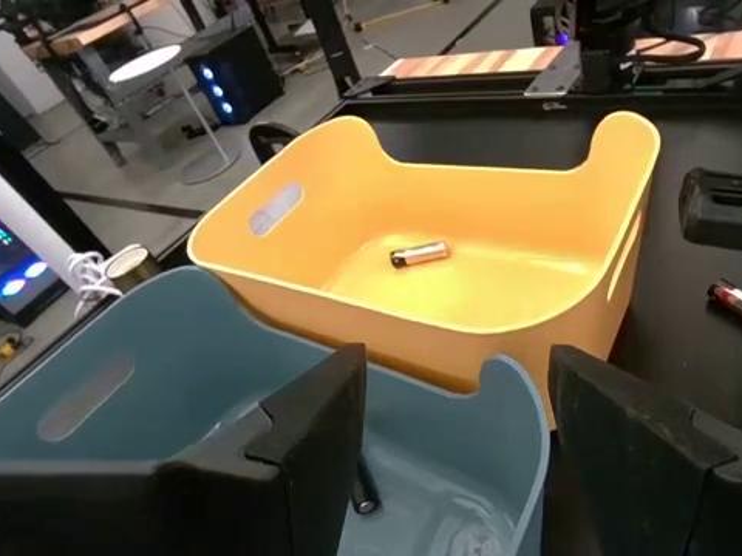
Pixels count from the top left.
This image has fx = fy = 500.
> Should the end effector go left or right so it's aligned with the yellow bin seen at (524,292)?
right
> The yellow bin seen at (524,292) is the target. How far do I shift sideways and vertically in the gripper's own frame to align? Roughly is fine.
right by 7 cm / down by 8 cm
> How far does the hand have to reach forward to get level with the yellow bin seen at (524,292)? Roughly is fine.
about 25 cm
